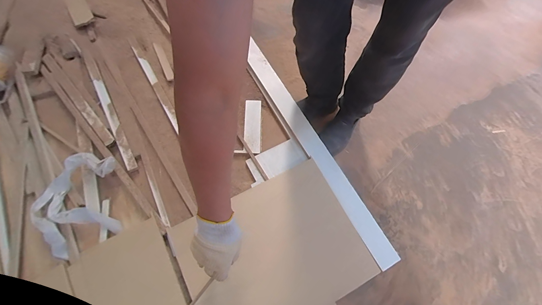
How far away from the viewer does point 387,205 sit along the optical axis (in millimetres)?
889

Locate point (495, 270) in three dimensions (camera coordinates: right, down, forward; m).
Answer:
(0.734, 0.385, 0.824)

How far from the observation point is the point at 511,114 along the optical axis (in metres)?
1.054

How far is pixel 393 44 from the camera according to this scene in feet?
1.904

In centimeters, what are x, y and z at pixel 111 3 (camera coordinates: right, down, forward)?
(-56.2, -52.5, 89.4)

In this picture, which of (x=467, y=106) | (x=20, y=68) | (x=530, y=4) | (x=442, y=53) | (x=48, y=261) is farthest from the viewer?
(x=530, y=4)

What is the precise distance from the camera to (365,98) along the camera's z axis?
2.389 feet

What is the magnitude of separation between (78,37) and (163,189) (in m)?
0.603

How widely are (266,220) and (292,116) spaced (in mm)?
336

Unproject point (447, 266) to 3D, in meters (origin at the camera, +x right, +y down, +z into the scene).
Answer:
(0.573, 0.370, 0.820)

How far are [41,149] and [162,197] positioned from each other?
391 mm

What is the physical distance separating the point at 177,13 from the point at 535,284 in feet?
4.061

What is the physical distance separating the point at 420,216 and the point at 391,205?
0.337 feet

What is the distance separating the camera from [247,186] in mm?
754

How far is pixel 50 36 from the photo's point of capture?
82.5 cm

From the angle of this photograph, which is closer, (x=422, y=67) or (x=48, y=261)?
(x=48, y=261)

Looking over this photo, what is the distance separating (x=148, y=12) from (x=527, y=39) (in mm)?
1715

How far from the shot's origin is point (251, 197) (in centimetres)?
69.4

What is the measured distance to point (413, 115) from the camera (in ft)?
3.279

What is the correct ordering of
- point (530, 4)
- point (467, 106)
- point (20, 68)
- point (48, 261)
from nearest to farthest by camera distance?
point (48, 261), point (20, 68), point (467, 106), point (530, 4)

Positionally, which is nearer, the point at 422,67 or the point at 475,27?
the point at 422,67

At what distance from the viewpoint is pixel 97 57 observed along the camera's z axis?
0.833 meters
